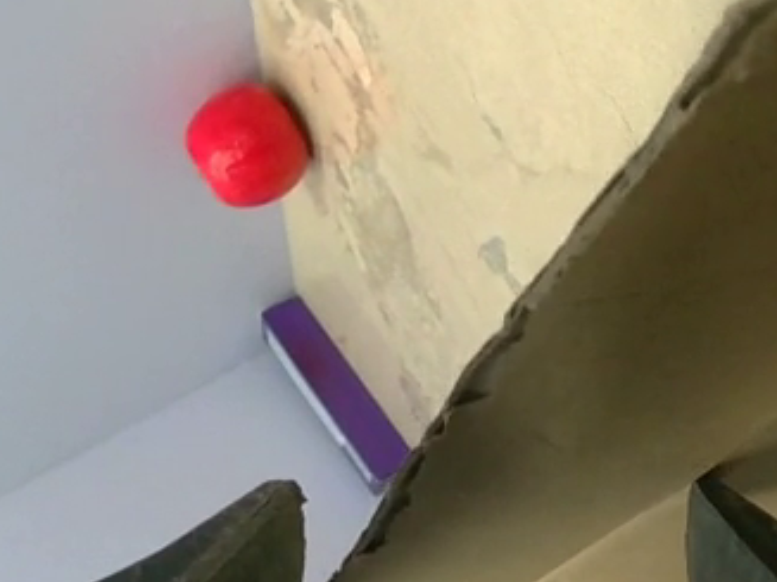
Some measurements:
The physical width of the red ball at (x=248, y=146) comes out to 0.067 metres.
